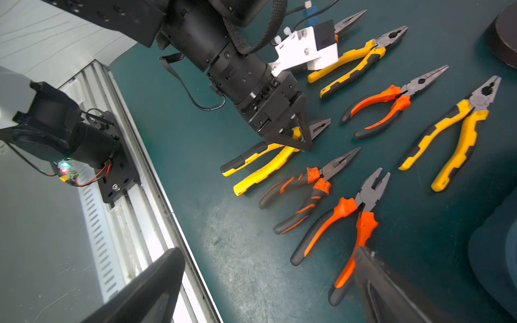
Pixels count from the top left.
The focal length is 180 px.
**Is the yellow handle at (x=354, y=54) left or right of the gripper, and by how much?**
right by 149 mm

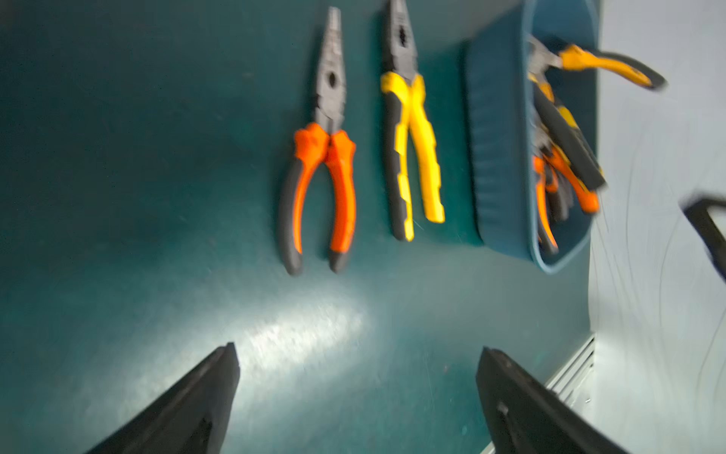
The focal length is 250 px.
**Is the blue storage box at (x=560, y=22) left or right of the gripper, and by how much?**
right by 215 mm

